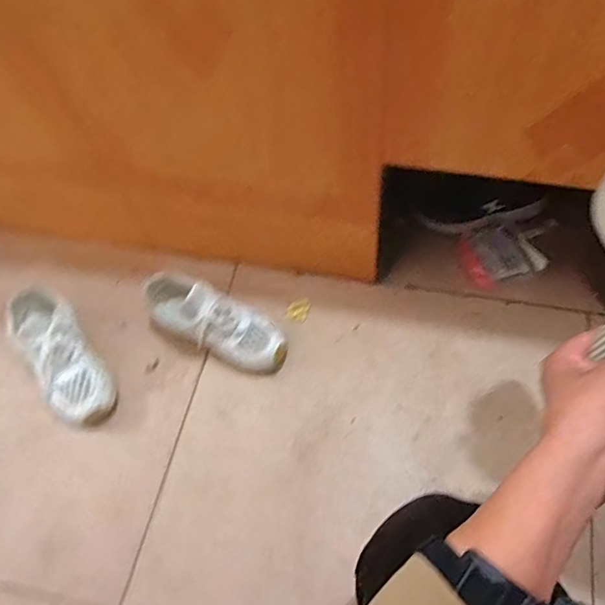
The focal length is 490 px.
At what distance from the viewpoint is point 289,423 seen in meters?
0.737

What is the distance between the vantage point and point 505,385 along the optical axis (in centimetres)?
73.6

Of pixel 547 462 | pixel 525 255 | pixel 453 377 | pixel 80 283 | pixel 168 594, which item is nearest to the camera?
pixel 547 462

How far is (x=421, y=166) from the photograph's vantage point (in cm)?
59.4

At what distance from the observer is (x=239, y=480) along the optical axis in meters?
0.689

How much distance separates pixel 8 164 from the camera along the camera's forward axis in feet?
2.631

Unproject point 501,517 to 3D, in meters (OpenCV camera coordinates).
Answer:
(0.121, 0.131, 0.276)

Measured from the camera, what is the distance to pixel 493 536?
270 mm

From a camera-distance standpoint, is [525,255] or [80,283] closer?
[525,255]

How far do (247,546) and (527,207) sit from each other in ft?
2.305

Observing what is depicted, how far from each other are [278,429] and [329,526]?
15.9cm

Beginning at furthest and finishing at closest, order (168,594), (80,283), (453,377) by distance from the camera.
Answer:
(80,283) > (453,377) > (168,594)

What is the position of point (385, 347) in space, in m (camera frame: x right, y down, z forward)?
(0.135, 0.075, 0.770)

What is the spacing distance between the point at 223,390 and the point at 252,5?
0.525 meters

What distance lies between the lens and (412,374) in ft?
2.434

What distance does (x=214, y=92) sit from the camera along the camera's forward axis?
0.588m

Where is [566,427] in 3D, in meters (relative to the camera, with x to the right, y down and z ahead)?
(0.167, 0.079, 0.288)

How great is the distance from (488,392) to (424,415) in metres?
0.112

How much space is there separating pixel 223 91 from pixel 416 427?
20.32 inches

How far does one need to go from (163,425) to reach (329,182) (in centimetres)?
44.0

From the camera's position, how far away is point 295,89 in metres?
0.548

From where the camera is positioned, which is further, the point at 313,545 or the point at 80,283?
the point at 80,283

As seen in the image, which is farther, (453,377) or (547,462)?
(453,377)
